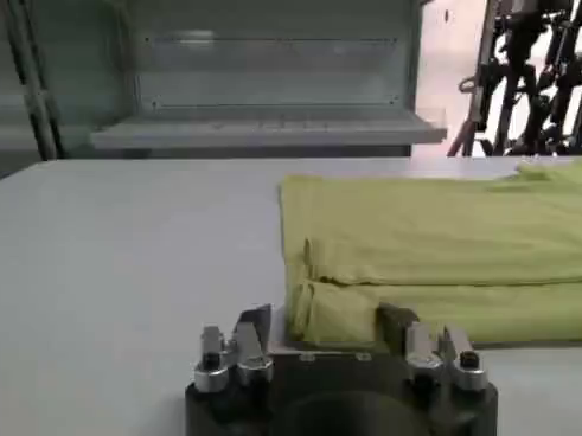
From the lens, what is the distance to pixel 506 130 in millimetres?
1103

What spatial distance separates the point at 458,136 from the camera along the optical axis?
4.358 feet

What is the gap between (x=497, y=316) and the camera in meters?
0.22

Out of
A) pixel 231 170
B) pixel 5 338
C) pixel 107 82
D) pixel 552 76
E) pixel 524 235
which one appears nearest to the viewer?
pixel 5 338

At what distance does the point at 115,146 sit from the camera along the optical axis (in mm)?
1004

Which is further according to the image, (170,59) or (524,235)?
(170,59)

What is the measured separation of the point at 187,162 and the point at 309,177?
175 mm

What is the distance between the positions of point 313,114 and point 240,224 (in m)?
0.90

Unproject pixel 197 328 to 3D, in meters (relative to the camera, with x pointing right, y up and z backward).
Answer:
(-0.052, -0.062, -0.220)

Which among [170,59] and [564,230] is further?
[170,59]

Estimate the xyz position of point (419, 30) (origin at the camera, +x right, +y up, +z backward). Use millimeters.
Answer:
(410, 601, -1238)

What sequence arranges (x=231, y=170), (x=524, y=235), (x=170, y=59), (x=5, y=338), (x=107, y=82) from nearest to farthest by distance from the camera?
(x=5, y=338)
(x=524, y=235)
(x=231, y=170)
(x=107, y=82)
(x=170, y=59)

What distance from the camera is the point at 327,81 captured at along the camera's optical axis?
1294 mm

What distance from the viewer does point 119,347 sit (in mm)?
206

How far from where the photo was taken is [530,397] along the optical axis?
0.17 m

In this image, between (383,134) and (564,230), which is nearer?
(564,230)

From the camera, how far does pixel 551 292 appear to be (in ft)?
0.80

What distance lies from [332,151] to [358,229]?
102.2 cm

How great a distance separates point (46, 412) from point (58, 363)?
31 millimetres

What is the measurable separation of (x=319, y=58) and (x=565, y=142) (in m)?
0.81

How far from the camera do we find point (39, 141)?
88.8 centimetres

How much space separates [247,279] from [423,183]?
0.26m

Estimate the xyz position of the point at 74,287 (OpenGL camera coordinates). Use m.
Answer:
(-0.142, -0.045, -0.259)
